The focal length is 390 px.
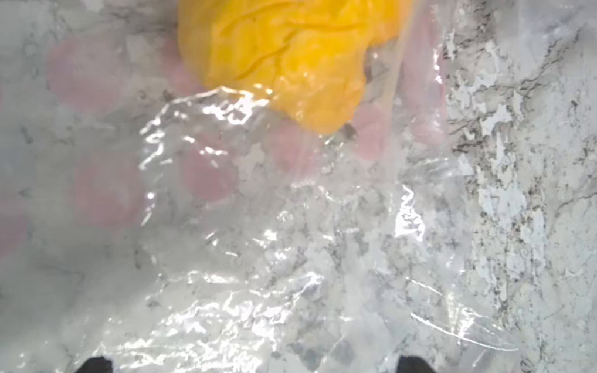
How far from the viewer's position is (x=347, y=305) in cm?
19.3

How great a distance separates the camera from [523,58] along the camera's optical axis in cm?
25.3

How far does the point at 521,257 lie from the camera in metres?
0.256

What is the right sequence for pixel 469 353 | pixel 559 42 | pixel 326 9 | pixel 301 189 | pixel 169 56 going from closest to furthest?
pixel 326 9 → pixel 169 56 → pixel 301 189 → pixel 469 353 → pixel 559 42

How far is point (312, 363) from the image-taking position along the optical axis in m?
0.184

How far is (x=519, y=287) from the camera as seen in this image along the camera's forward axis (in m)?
0.256

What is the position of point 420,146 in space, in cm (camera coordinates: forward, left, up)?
(21.3, -6.1, 2.0)

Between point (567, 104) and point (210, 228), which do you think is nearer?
point (210, 228)

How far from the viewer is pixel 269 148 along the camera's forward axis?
6.66 inches

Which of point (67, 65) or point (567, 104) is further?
point (567, 104)

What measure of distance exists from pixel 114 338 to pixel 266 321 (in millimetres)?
61

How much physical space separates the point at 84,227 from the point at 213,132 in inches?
2.31

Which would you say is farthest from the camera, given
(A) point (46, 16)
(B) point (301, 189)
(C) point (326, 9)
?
(B) point (301, 189)

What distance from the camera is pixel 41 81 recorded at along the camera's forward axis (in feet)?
0.407

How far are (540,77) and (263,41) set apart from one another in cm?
22.8

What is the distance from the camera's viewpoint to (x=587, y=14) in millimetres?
285

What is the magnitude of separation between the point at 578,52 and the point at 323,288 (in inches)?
9.20

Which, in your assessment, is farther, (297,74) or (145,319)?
(145,319)

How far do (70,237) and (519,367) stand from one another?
25.4 centimetres

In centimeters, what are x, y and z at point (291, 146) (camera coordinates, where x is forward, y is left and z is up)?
(17.5, 0.4, 1.7)

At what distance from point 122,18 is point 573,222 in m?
0.290

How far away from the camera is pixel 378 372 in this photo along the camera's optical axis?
8.02 inches

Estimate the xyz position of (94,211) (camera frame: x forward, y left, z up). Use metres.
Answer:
(0.135, 0.074, -0.008)
